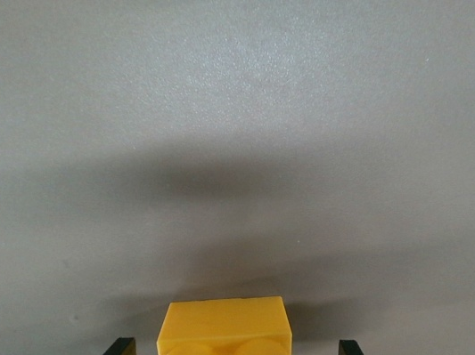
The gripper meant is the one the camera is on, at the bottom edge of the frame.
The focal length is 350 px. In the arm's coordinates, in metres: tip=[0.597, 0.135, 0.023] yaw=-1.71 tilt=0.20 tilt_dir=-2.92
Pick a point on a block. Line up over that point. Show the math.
Block: at (218, 346)
Spot straight below the gripper: (238, 339)
Offset right in the image ≈ -0.010 m
Offset up in the image ≈ -0.003 m
Image right, in the arm's axes = (cos(yaw), sin(yaw)) = (cos(-1.71), sin(-1.71)) = (-0.139, -0.990)
Image up, in the arm's axes = (-sin(yaw), cos(yaw)) = (0.990, -0.139)
Move = offset right · image right + offset up · image up = -0.010 · (-0.139, -0.990) + (-0.003) · (0.990, -0.139) = (-0.002, 0.010) m
New position = tip + move = (0.597, 0.135) + (-0.002, 0.010) = (0.595, 0.145) m
Distance to move = √((-0.002)² + 0.010²) = 0.010 m
Lined up already (within 0.02 m)? 0.010 < 0.02, so yes
